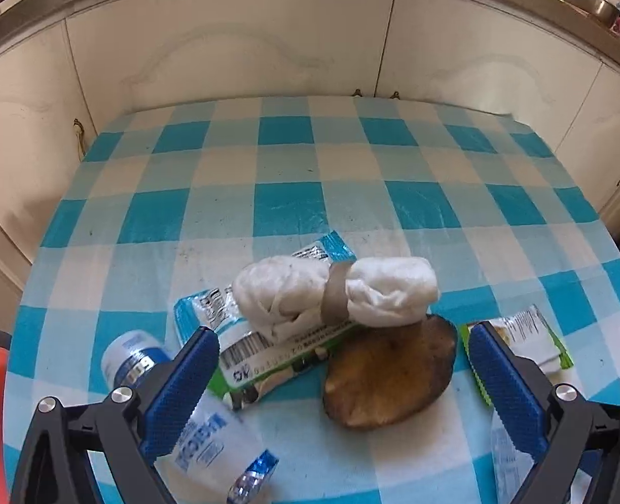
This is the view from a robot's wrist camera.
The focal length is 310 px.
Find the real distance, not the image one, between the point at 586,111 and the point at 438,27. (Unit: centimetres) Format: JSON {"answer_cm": 37.0}
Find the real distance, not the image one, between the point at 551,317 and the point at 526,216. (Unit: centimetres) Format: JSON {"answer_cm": 11.2}
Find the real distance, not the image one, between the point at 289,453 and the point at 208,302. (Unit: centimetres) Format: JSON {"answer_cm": 9.8}
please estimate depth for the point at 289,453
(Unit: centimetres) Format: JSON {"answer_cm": 13.8}
